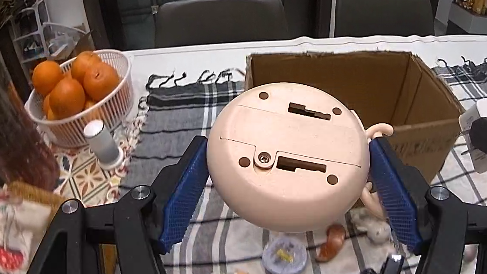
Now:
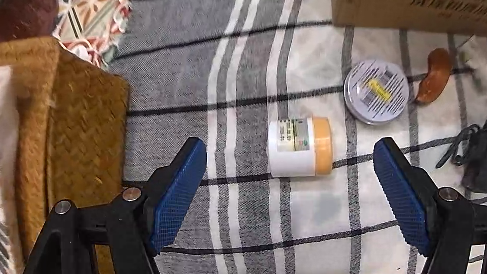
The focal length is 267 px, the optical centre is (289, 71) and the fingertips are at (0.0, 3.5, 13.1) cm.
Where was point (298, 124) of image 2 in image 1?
out of view
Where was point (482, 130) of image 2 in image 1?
[376, 271]
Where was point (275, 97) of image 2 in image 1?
[218, 262]
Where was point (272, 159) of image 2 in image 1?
out of view
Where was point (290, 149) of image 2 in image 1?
out of view
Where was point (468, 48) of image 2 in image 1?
[357, 219]
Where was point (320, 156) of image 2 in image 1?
out of view
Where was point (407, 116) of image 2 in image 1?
[312, 270]
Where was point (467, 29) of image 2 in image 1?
[356, 205]
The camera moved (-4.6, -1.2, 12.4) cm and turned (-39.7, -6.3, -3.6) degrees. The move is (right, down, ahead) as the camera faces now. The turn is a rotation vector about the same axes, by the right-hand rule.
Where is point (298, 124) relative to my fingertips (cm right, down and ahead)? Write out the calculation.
Match in image 1: out of view, so can't triangulate
Depth ≈ 16.8 cm
Right of the camera = (x - centre x) · depth / focal length = (298 - 289) · 16.8 / 267 = 0.6 cm
Down from the camera = (y - centre y) · depth / focal length = (124 - 71) · 16.8 / 267 = 3.3 cm
Offset = (right, down, depth) - fingertips = (0.6, 3.3, 16.8) - (0.0, 3.5, 13.1) = (0.6, -0.2, 3.7) cm
Would closing now pinch that exact spot? no
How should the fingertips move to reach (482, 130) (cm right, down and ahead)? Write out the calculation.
Match in image 1: (376, 271)
Lens distortion: too large to triangulate
Depth ≈ 17.8 cm
Right of the camera ≈ 16.3 cm
Down from the camera ≈ 5.0 cm
Offset = (right, down, depth) - fingertips = (16.3, 5.0, 17.8) - (0.0, 3.5, 13.1) = (16.3, 1.5, 4.7) cm
Would closing now pinch that exact spot? no
